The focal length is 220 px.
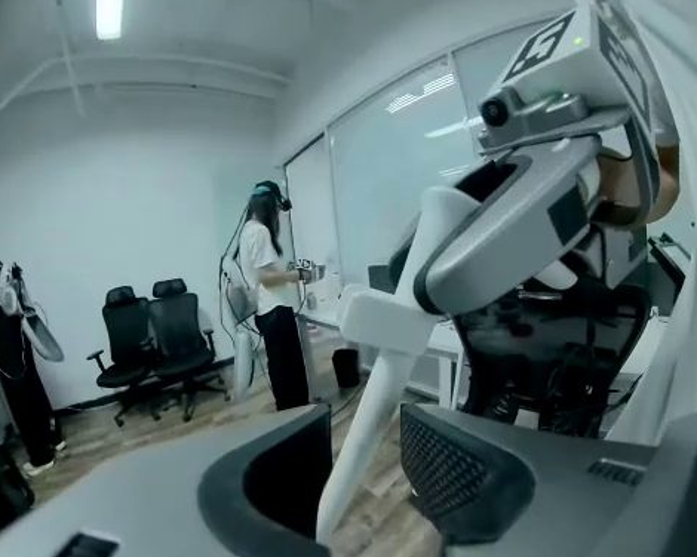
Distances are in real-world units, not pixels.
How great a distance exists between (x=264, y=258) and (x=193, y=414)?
155.2 cm

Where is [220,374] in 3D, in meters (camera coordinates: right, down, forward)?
(-1.494, 1.067, 2.287)

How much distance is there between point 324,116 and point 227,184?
135.3 cm

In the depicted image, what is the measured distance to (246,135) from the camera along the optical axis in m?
2.571

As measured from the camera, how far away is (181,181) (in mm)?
2135

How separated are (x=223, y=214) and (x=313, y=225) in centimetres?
109.4

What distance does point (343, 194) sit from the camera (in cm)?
196.3

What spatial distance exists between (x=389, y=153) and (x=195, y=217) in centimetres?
212.9

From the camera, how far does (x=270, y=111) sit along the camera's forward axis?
2740 millimetres

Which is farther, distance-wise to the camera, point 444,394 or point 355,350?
point 355,350

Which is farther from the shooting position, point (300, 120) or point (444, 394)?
point (300, 120)

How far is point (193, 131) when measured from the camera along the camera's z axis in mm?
2155

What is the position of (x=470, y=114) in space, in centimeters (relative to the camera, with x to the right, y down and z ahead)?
(69.0, -98.9, 105.4)

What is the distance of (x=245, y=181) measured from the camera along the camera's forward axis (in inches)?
102.13

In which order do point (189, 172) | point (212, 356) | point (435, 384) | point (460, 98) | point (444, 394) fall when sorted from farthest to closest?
point (189, 172)
point (212, 356)
point (435, 384)
point (460, 98)
point (444, 394)

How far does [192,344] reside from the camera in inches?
78.61

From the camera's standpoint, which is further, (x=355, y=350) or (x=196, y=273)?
(x=196, y=273)

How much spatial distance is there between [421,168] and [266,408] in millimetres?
2161

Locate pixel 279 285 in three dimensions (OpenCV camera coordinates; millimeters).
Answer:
(-406, 36, 1301)

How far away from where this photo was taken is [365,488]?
0.850 metres

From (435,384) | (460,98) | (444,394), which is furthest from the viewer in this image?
(435,384)

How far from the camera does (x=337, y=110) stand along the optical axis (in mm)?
1879

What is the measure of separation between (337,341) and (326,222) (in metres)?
1.586
